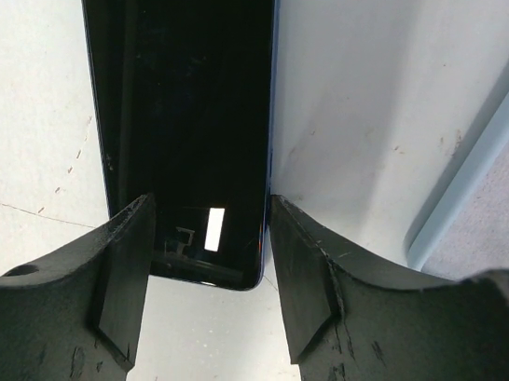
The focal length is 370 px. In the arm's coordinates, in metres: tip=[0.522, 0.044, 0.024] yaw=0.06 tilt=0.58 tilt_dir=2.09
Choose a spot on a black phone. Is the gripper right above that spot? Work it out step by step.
Black phone: pixel (180, 4)
Going straight down, the gripper lands at: (212, 200)
Offset right in the picture ≈ -0.011 m
Offset up in the picture ≈ 0.075 m
Picture right, in the arm's axes = (cos(yaw), sin(yaw)) = (cos(0.06), sin(0.06)) = (0.998, 0.060)
Picture up, in the arm's axes = (-sin(yaw), cos(yaw)) = (-0.060, 0.998)
Move = offset right × picture right + offset up × picture up = -0.011 × (0.998, 0.060) + 0.075 × (-0.060, 0.998) = (-0.015, 0.074) m
Goal = tip + move = (0.522, 0.044) + (-0.015, 0.074) = (0.507, 0.118) m
Distance to move = √((-0.015)² + 0.074²) = 0.076 m
Lined up (within 0.02 m)? 0.076 ≥ 0.02, so no
